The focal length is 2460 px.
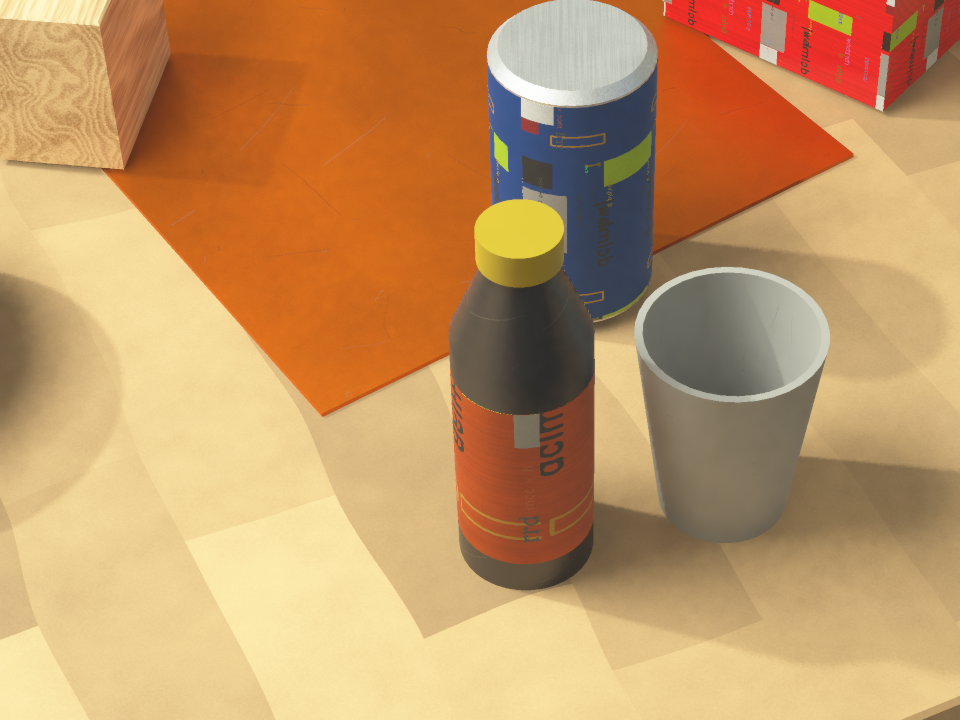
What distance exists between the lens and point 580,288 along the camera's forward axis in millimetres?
994

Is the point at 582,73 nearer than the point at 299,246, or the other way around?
the point at 582,73

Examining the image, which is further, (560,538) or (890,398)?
(890,398)

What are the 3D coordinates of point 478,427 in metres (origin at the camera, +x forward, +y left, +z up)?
(0.862, 0.001, -0.024)

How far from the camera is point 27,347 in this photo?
1016 mm

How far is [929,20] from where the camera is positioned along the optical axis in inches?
43.41

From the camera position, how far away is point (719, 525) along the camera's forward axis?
921 mm

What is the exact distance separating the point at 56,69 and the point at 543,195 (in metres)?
0.23

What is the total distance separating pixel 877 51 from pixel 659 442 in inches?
10.62

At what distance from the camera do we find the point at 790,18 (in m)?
1.11

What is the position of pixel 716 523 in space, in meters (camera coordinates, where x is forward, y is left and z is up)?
(0.920, -0.088, -0.061)

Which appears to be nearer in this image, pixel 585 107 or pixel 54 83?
pixel 585 107

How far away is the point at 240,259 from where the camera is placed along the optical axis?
41.26 inches

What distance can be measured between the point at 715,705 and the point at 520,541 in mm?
92

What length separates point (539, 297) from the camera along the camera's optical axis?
82.9cm

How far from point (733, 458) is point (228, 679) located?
199mm

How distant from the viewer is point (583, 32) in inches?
37.54
